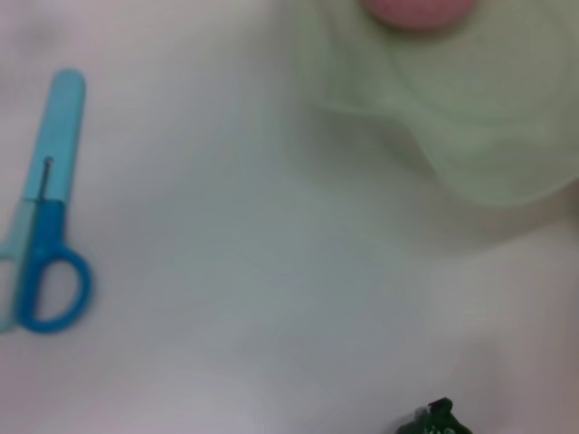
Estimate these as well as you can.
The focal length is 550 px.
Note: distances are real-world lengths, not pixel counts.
Euclidean distance point (71,202) to point (269,218) = 8.6 cm
viewer distance to point (534,45) = 27.6 cm
distance from point (534,45) to point (308,89) = 11.6 cm
point (168,80) range from camera = 26.6 cm
depth at point (308,89) = 26.6 cm
point (269,218) distance from lens = 24.0 cm
lens-to-point (318,183) distance = 24.8 cm
